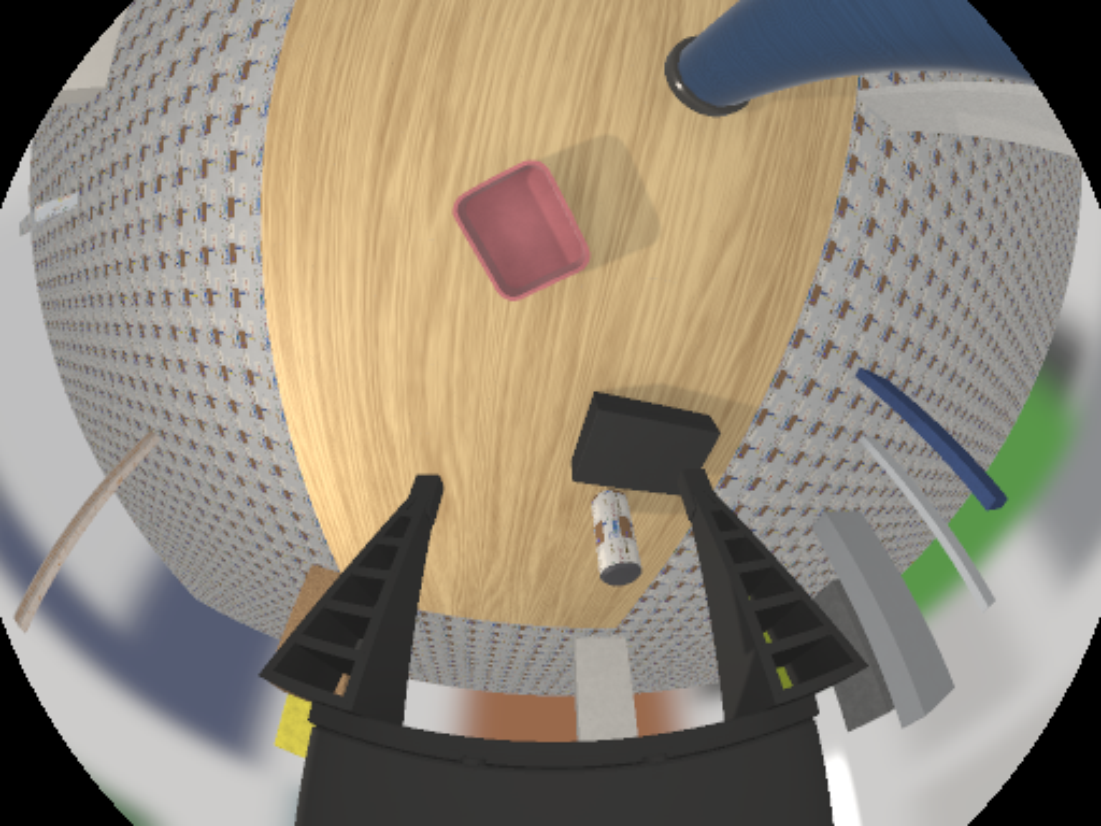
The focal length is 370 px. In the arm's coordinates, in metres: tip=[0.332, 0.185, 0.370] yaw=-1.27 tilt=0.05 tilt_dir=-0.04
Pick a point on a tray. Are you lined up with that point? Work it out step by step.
Tray: pixel (521, 231)
Where the gripper would land: (551, 284)
Gap right in the picture ≈ -0.026 m
Gap up in the picture ≈ 0.057 m
Picture right, in the arm's axes = (cos(yaw), sin(yaw)) = (cos(-1.27), sin(-1.27)) = (0.296, -0.955)
Picture up, in the arm's axes = (-sin(yaw), cos(yaw)) = (0.955, 0.296)
Move = gap right · picture right + gap up · picture up = -0.026 · (0.296, -0.955) + 0.057 · (0.955, 0.296) = (0.047, 0.042) m
Target = tip + move = (0.332, 0.185) + (0.047, 0.042) = (0.379, 0.227) m
Distance to move = √(0.047² + 0.042²) = 0.063 m
Lined up (within 0.02 m)? 0.063 ≥ 0.02, so no
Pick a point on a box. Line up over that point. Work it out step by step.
Box: pixel (639, 444)
Where the gripper would land: (551, 284)
Gap right in the picture ≈ 0.097 m
Gap up in the picture ≈ -0.176 m
Picture right, in the arm's axes = (cos(yaw), sin(yaw)) = (cos(-1.27), sin(-1.27)) = (0.296, -0.955)
Picture up, in the arm's axes = (-sin(yaw), cos(yaw)) = (0.955, 0.296)
Move = gap right · picture right + gap up · picture up = 0.097 · (0.296, -0.955) + (-0.176) · (0.955, 0.296) = (-0.139, -0.145) m
Target = tip + move = (0.332, 0.185) + (-0.139, -0.145) = (0.193, 0.040) m
Distance to move = √((-0.139)² + (-0.145)²) = 0.201 m
Already lined up (within 0.02 m)? 0.201 ≥ 0.02, so no
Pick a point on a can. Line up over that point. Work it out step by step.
Can: pixel (616, 538)
Where the gripper would land: (551, 284)
Gap right in the picture ≈ 0.072 m
Gap up in the picture ≈ -0.287 m
Picture right, in the arm's axes = (cos(yaw), sin(yaw)) = (cos(-1.27), sin(-1.27)) = (0.296, -0.955)
Picture up, in the arm's axes = (-sin(yaw), cos(yaw)) = (0.955, 0.296)
Move = gap right · picture right + gap up · picture up = 0.072 · (0.296, -0.955) + (-0.287) · (0.955, 0.296) = (-0.253, -0.154) m
Target = tip + move = (0.332, 0.185) + (-0.253, -0.154) = (0.079, 0.031) m
Distance to move = √((-0.253)² + (-0.154)²) = 0.296 m
Already lined up (within 0.02 m)? 0.296 ≥ 0.02, so no
